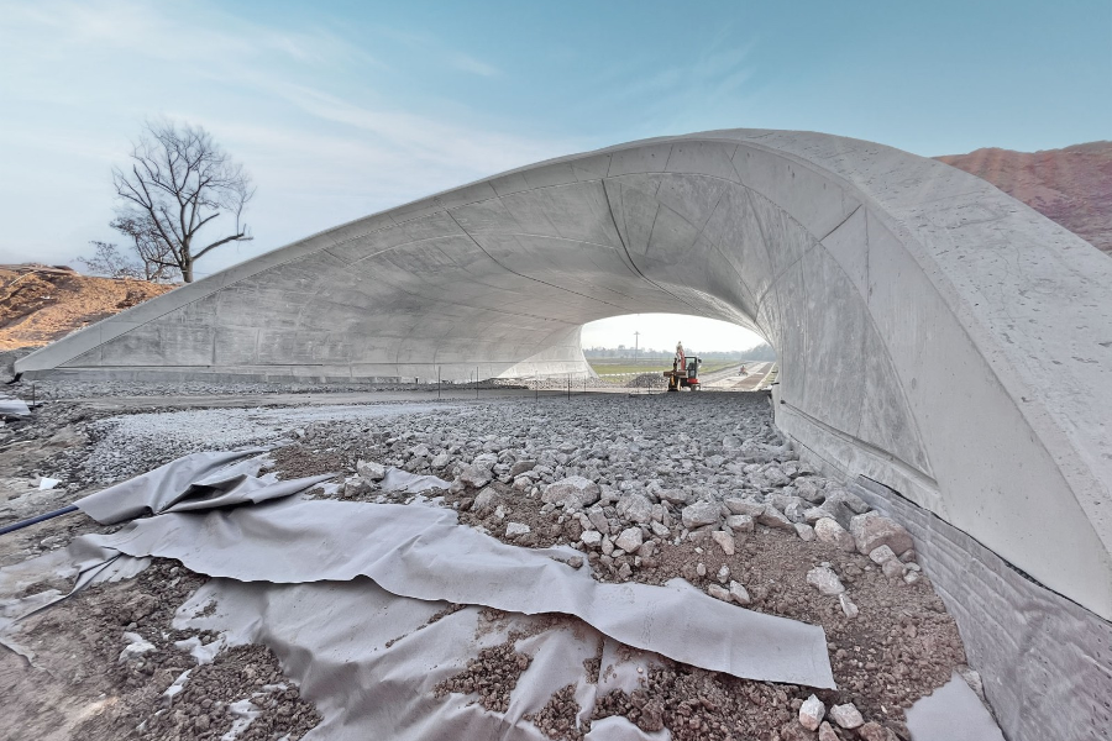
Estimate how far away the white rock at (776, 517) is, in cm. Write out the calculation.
Opposite edges: (761, 513), (794, 530)
Physical span ≈ 21.2 cm
Apparent span = √((794 - 761)² + (530 - 513)²) = 37 px
Focal length ≈ 420 px
Distance = focal length · physical span / apparent span = 420 · 21.2 / 37 = 240.6 cm
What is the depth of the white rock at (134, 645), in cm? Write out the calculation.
Opposite edges: (122, 649), (155, 649)
Physical span ≈ 16.4 cm
Apparent span = 155 - 122 = 33 px
Distance = focal length · physical span / apparent span = 420 · 16.4 / 33 = 208.7 cm
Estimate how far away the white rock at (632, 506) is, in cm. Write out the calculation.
Opposite edges: (616, 508), (652, 508)
Physical span ≈ 22.3 cm
Apparent span = 652 - 616 = 36 px
Distance = focal length · physical span / apparent span = 420 · 22.3 / 36 = 260.2 cm
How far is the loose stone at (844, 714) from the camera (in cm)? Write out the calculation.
Opposite edges: (829, 716), (862, 716)
Physical span ≈ 11.2 cm
Apparent span = 862 - 829 = 33 px
Distance = focal length · physical span / apparent span = 420 · 11.2 / 33 = 142.5 cm
